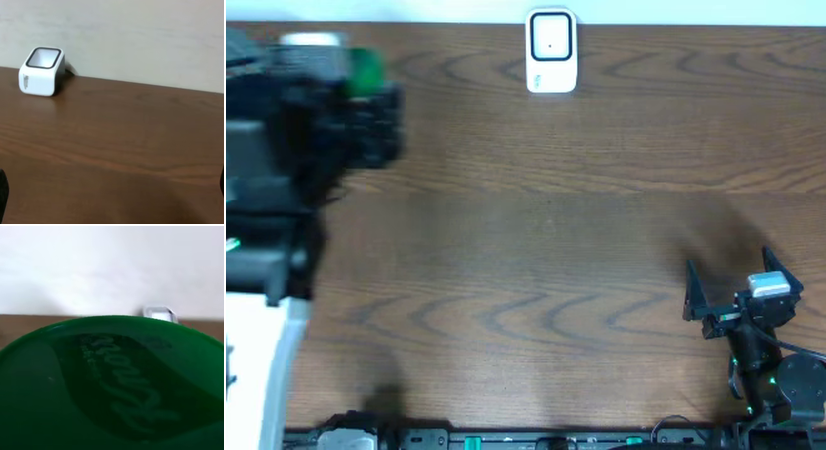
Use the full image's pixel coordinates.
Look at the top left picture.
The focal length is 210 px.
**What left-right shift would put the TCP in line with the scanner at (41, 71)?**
left by 6.1 inches

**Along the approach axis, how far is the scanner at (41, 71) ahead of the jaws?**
approx. 15.3 inches

